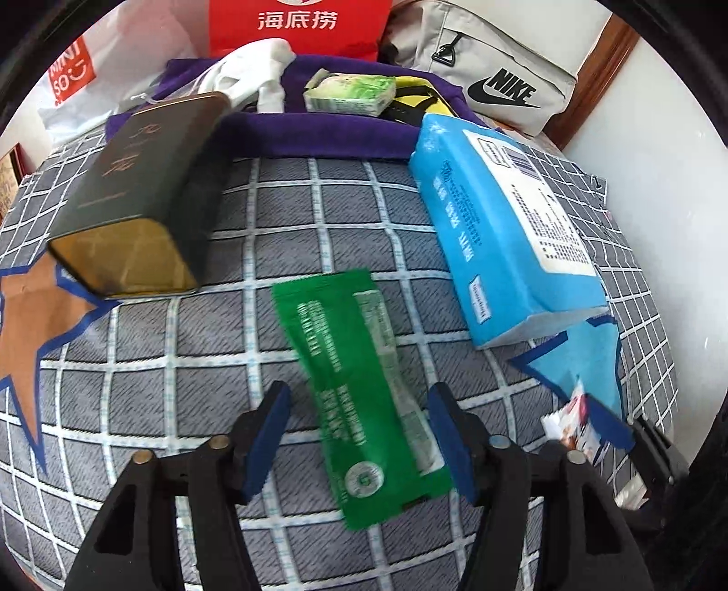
depth offset the small green tissue pack seen at column 351, row 93 relative to the green sachet seen at column 360, row 387 - 0.059 m
more distant: pixel column 127, row 261 or the grey checked bedcover seen at column 296, row 205 - the grey checked bedcover seen at column 296, row 205
est. distance pixel column 352, row 392 to the grey checked bedcover seen at column 296, row 205 - 0.119 m
camera-to-pixel column 223, row 247 distance - 0.143 m
closer to viewer pixel column 209, row 198 vs pixel column 370, row 157 - pixel column 209, row 198
distance camera to pixel column 352, row 392 - 0.123 m
